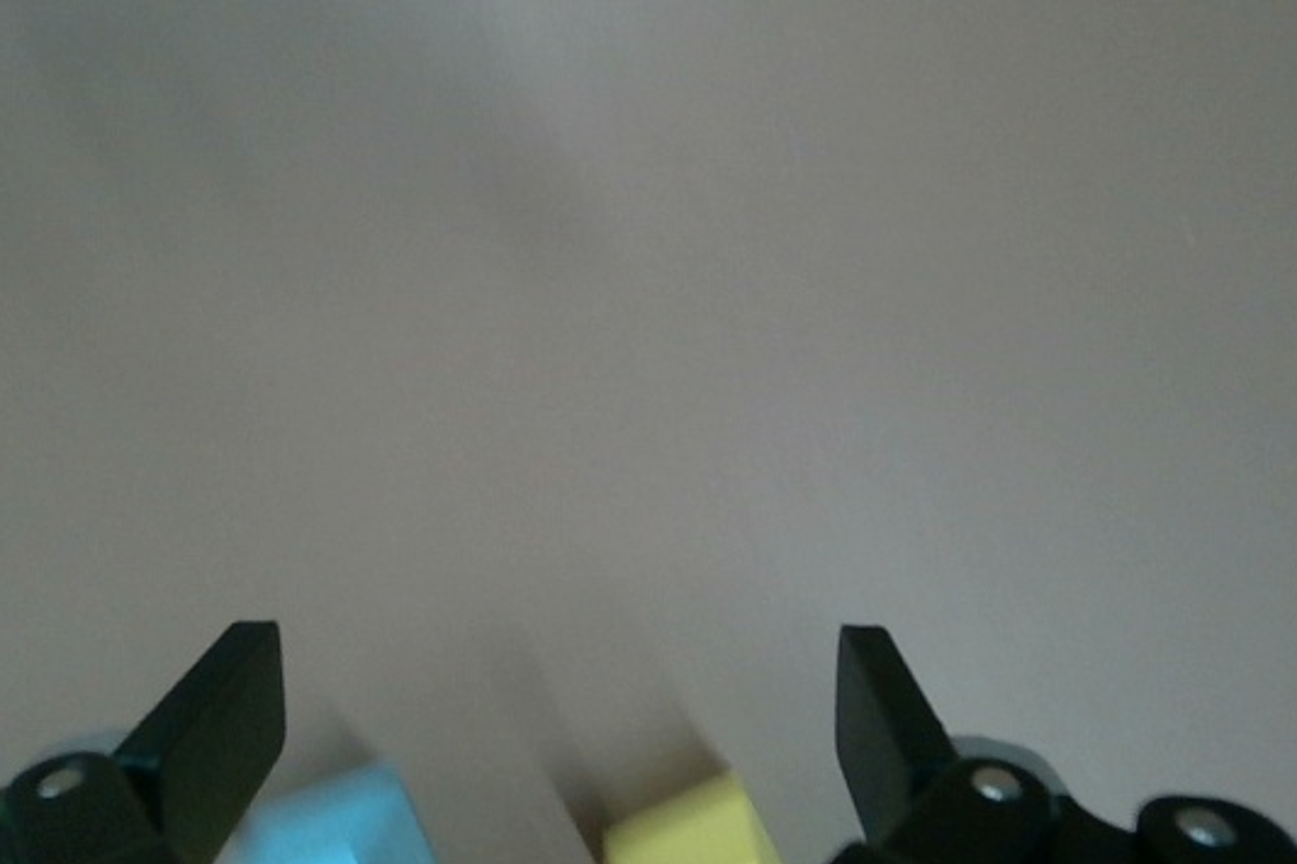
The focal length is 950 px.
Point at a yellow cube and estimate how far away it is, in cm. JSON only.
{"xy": [699, 848], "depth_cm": 35.6}
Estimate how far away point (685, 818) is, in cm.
37.3
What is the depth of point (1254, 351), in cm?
37.1
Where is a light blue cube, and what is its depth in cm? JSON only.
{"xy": [319, 833], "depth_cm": 33.6}
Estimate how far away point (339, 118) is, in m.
0.367
